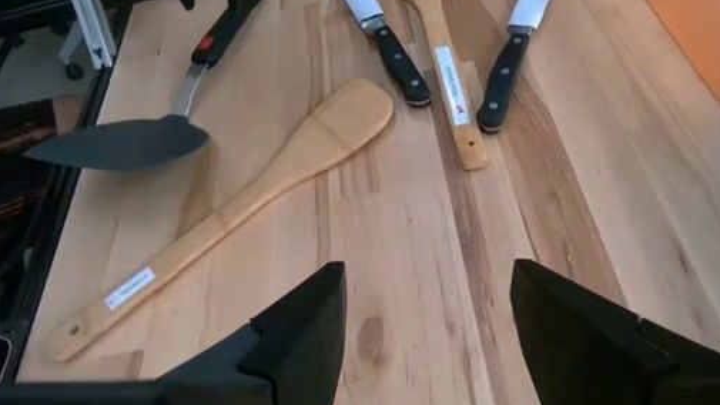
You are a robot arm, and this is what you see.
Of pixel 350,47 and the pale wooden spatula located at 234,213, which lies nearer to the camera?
the pale wooden spatula located at 234,213
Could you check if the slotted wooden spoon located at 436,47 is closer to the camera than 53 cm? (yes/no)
yes
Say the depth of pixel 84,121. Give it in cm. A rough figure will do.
47 cm
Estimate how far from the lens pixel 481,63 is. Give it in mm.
387 mm
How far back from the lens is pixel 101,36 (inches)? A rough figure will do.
20 in
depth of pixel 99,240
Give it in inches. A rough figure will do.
15 in
